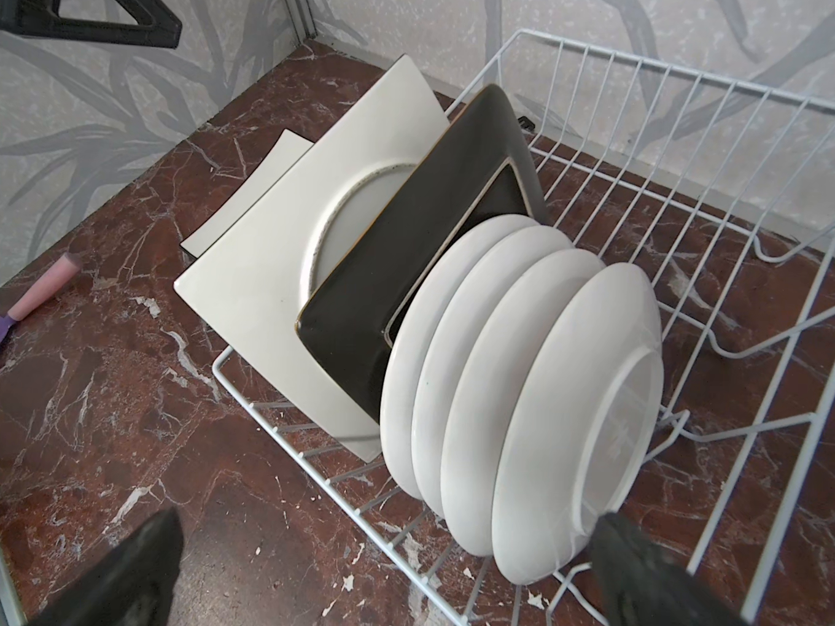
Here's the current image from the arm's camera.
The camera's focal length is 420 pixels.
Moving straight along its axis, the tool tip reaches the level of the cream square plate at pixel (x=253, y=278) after 6 inches.
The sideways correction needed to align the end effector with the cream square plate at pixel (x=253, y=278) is 3 inches left.
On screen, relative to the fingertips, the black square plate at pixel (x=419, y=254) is higher.
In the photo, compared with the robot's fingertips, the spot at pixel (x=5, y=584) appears lower.
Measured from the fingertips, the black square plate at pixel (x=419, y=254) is 6 inches away.
